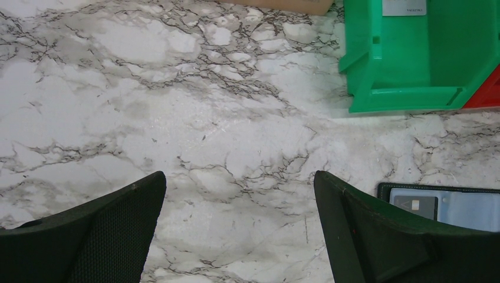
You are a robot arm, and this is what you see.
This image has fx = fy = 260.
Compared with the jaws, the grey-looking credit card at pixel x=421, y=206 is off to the right.
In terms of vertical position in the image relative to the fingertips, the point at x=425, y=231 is further down.
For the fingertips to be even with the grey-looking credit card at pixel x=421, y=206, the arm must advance 4.8 cm.
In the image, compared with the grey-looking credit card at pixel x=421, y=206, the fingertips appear higher.
